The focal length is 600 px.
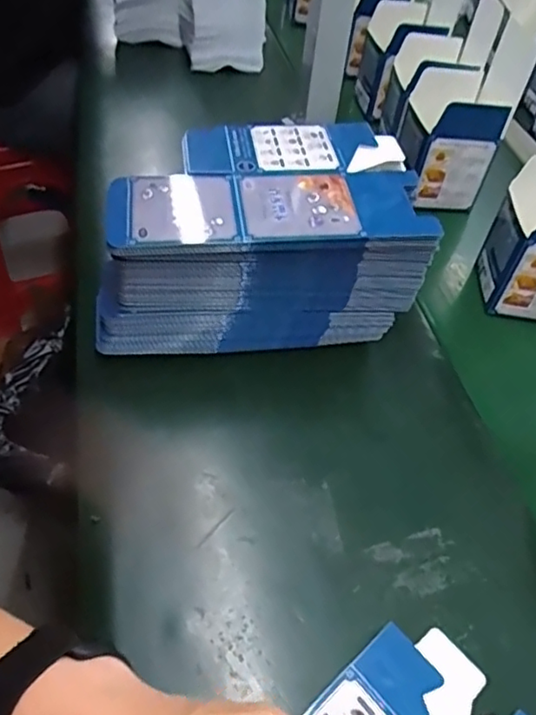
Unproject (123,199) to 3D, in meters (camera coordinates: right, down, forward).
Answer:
(-0.106, -0.116, 0.436)

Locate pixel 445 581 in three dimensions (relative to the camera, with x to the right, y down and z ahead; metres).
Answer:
(0.117, 0.148, 0.396)

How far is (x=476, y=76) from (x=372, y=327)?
33.4cm

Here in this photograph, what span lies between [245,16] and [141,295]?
0.525 meters

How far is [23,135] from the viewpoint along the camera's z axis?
1219 mm

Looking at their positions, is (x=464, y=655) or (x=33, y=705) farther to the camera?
(x=464, y=655)

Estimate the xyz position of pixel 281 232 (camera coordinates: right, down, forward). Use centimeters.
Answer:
(1.0, -8.9, 42.4)

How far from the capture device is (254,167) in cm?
46.6

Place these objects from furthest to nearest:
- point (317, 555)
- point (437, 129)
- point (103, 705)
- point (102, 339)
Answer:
point (437, 129), point (102, 339), point (317, 555), point (103, 705)

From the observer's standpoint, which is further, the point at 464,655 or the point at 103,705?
the point at 464,655

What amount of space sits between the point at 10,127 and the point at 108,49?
50.9 cm

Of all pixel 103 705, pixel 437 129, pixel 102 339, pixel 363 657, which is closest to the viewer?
pixel 103 705

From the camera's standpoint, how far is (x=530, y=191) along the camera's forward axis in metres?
0.545

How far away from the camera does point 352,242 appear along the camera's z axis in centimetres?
43.1

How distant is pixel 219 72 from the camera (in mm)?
824

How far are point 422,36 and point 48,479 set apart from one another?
0.649 m

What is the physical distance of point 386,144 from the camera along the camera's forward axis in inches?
19.64

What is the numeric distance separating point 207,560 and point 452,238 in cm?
47.4

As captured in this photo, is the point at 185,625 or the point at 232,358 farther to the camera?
the point at 232,358

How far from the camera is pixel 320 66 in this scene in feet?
2.186

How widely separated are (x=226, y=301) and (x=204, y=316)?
23 mm

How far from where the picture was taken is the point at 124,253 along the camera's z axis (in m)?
0.412

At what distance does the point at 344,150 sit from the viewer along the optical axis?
1.603 feet
